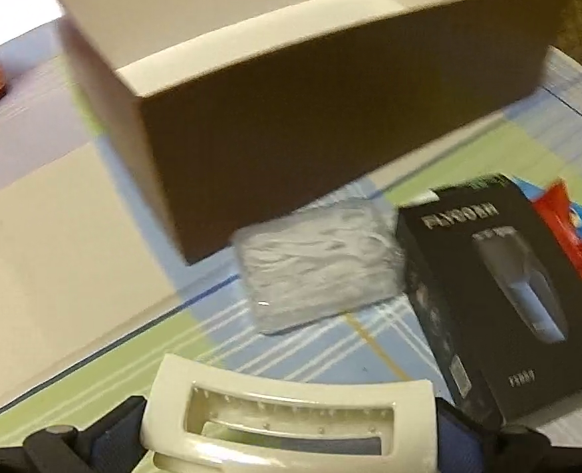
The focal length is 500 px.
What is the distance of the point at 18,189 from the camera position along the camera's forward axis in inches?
13.34

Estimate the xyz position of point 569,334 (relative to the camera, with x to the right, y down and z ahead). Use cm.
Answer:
(13.2, 4.4, 20.6)

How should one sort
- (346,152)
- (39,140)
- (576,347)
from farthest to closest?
(39,140), (346,152), (576,347)

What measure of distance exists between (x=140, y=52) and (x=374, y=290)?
0.319 m

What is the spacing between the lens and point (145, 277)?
11.38 inches

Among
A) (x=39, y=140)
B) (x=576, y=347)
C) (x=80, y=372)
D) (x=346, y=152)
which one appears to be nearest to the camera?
(x=576, y=347)

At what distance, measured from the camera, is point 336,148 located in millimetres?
295

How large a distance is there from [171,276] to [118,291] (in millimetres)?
34

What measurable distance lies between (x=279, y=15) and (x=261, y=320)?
35.0 cm

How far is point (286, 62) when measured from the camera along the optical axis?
8.86 inches

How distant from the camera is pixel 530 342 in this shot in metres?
0.205

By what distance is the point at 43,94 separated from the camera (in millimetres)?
419

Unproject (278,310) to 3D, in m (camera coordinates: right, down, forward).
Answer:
(-0.007, 0.038, 0.257)

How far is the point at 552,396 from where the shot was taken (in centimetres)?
18.8

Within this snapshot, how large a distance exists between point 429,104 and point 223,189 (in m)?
0.154

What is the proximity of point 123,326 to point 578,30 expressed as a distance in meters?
0.914

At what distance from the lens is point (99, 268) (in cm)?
29.3

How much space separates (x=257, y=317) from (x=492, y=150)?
0.742 ft

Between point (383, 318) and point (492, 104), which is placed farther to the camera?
point (492, 104)

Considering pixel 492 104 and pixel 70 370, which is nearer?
pixel 70 370

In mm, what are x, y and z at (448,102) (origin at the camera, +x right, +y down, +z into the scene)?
(110, -96, 330)

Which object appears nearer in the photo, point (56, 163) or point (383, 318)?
point (383, 318)

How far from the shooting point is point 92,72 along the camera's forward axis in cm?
27.8
